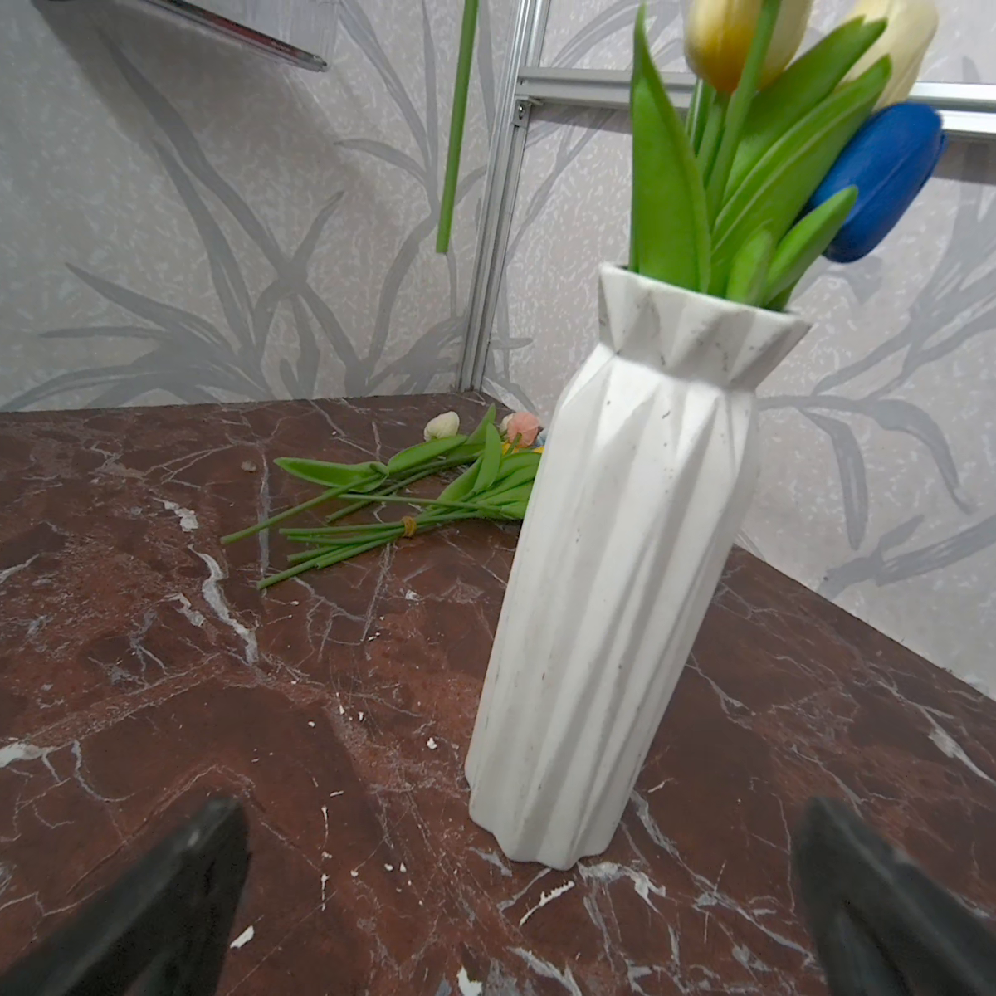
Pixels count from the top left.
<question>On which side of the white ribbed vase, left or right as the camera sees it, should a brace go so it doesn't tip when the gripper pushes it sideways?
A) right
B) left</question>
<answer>A) right</answer>
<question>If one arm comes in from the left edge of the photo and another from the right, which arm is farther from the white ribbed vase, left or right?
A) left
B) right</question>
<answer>A) left</answer>
